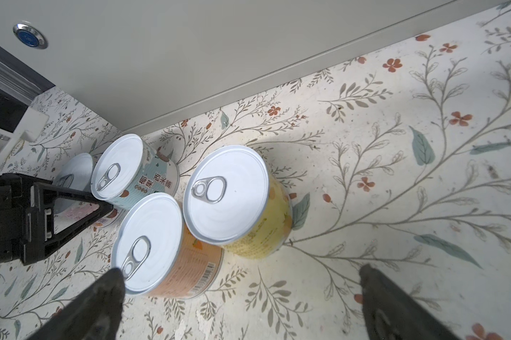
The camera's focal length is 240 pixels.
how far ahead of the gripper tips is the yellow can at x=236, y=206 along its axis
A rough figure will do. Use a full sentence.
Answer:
The approach-axis offset between the TCP and the yellow can at x=236, y=206 is 0.08m.
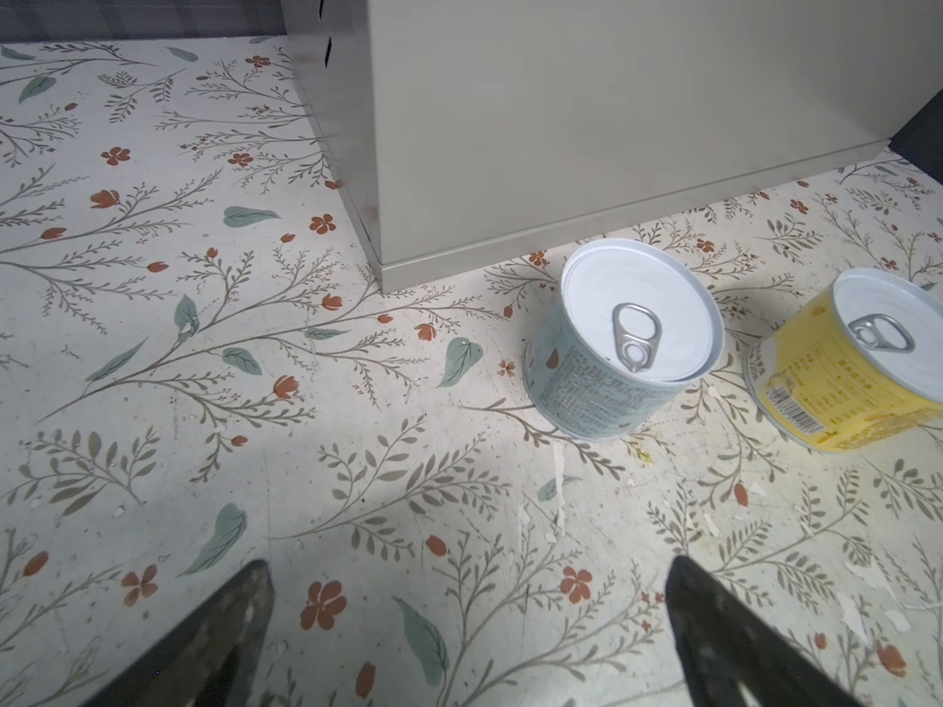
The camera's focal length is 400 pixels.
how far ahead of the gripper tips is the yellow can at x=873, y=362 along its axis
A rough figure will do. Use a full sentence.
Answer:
The approach-axis offset between the TCP and the yellow can at x=873, y=362 is 0.10m.
